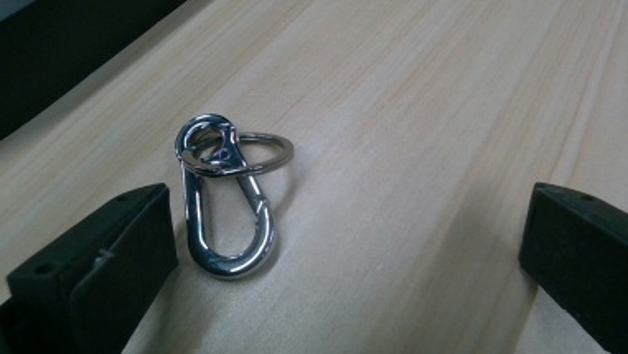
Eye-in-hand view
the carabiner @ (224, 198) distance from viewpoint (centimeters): 10.4
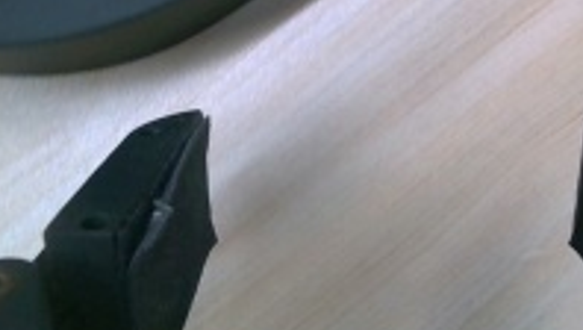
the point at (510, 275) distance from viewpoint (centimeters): 14.4
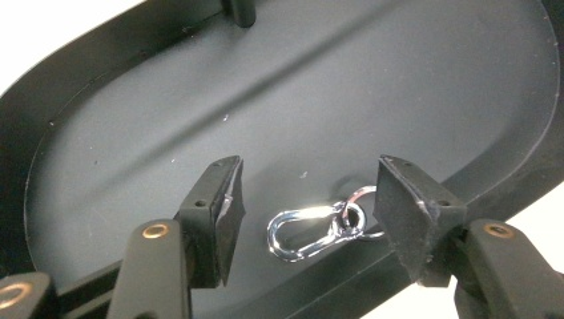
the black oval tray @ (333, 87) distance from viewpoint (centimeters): 14.8
